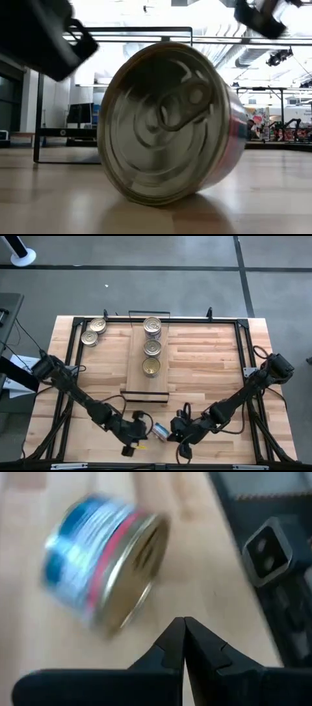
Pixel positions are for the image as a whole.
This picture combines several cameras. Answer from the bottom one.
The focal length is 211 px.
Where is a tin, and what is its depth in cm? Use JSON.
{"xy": [106, 563], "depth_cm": 9.8}
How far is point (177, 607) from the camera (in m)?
0.18
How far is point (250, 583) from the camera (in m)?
0.20
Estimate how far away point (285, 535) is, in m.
0.16
